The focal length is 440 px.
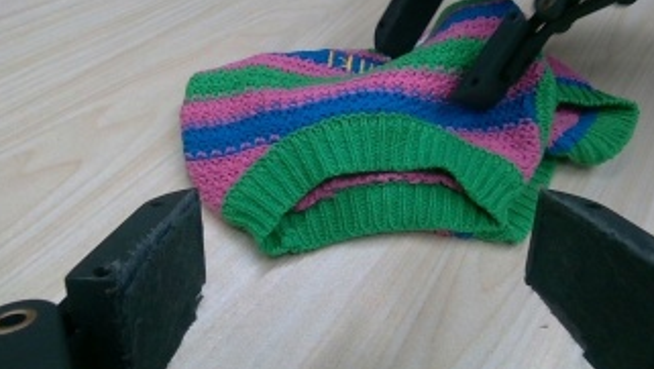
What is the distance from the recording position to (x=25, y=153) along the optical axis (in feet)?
0.639

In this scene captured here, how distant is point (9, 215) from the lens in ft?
0.570

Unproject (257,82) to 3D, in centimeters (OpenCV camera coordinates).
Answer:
(-3.1, -4.6, 19.9)

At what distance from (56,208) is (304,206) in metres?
0.100

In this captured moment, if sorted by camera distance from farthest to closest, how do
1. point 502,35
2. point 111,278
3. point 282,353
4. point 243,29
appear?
point 243,29
point 502,35
point 282,353
point 111,278

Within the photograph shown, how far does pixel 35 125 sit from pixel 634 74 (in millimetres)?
326

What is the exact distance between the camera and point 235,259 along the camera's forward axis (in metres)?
0.167

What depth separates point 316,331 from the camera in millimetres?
151

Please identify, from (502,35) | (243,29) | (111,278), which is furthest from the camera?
(243,29)

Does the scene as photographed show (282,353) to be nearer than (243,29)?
Yes

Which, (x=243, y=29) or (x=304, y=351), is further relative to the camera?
(x=243, y=29)

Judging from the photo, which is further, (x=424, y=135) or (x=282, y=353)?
(x=424, y=135)

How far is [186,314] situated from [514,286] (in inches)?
4.98

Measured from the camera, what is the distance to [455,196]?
0.178 metres

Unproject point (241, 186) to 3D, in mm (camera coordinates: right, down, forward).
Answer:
(-33, 1, 171)

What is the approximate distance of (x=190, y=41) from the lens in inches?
10.10

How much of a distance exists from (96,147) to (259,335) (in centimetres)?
11.7

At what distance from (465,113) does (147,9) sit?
0.684ft

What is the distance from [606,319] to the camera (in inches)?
2.93

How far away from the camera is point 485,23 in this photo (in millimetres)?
195

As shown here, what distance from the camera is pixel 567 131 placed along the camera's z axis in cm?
20.8

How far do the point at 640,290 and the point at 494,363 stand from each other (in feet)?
0.300

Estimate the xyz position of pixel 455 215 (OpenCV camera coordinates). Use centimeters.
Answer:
(5.1, 1.2, 17.6)
